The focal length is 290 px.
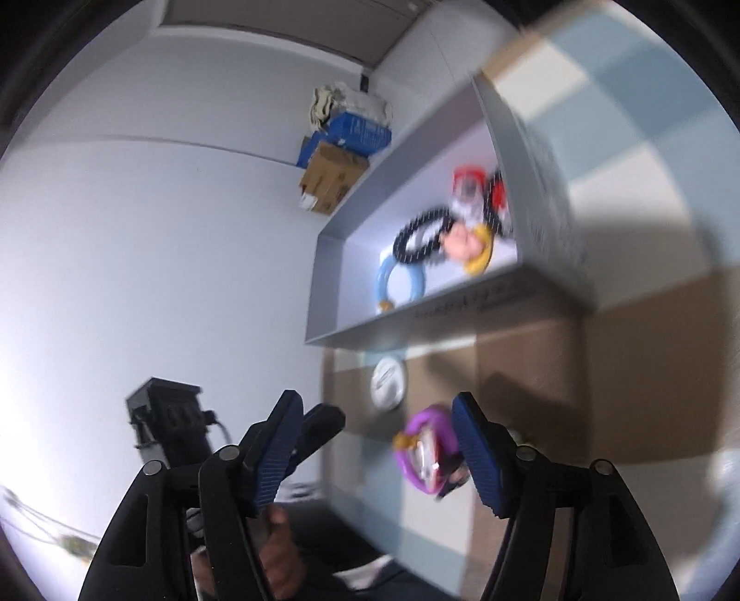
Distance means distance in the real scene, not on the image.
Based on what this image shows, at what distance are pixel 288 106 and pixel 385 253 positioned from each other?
1.692m

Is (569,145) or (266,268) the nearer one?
(569,145)

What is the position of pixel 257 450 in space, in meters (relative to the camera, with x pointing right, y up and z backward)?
(-0.037, -0.040, -0.076)

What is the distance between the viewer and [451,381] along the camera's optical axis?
16.1 centimetres

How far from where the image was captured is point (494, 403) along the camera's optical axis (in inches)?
5.18

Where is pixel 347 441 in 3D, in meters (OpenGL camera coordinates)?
(-0.030, -0.117, -0.261)

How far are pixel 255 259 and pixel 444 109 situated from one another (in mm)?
1082

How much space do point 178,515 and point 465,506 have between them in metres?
0.139

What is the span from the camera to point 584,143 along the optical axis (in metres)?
0.093

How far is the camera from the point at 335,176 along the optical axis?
1007mm

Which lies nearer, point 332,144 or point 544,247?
point 544,247

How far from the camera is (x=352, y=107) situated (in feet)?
3.684

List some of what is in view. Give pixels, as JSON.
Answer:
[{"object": "purple bangle", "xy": [426, 456]}]

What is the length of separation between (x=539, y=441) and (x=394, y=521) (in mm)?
135

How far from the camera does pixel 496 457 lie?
7.3 cm

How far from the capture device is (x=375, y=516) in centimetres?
19.8

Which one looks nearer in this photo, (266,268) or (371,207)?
(371,207)

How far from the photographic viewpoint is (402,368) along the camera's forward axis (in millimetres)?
204
